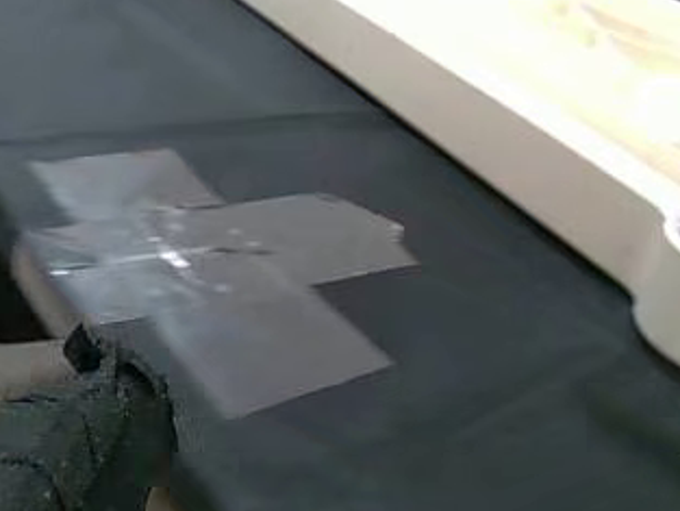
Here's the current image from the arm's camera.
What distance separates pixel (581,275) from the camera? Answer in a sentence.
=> Pixel (581,275) appears at a camera distance of 29.9 centimetres.
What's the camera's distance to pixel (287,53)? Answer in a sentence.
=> Pixel (287,53) sits 45.2 centimetres from the camera.
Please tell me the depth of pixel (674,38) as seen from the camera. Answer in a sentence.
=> The range from the camera to pixel (674,38) is 53.4 centimetres.
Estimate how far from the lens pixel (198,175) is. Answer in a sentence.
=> Pixel (198,175) sits 31.5 centimetres from the camera.
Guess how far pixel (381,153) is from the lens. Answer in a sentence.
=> Measured from the camera, pixel (381,153) is 36.0 centimetres away.
